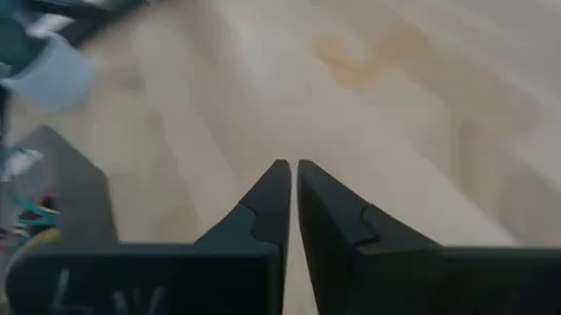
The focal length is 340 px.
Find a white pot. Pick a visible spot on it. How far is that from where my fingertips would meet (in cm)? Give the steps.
Where the fingertips would meet: at (293, 184), depth: about 10.9 cm
White pot: at (55, 81), depth: about 45.4 cm
Forward = object depth - fingertip depth = 45.4 - 10.9 = 34.5 cm
Right of the fingertips: about -28.5 cm
Down from the fingertips: about -7.9 cm
Straight-line distance = sqrt(forward^2 + right^2 + down^2) = sqrt(34.5^2 + (-28.5)^2 + (-7.9)^2) = 45.4 cm
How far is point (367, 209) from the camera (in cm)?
7.4
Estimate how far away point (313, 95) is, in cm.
34.1
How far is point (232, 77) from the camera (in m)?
0.399
